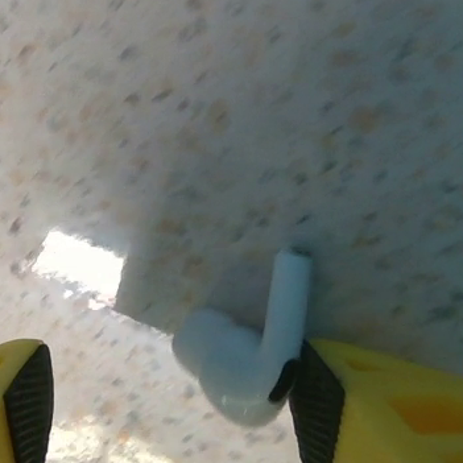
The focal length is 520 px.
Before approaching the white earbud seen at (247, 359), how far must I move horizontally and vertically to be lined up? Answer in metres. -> 0.013 m to the right, then 0.004 m up
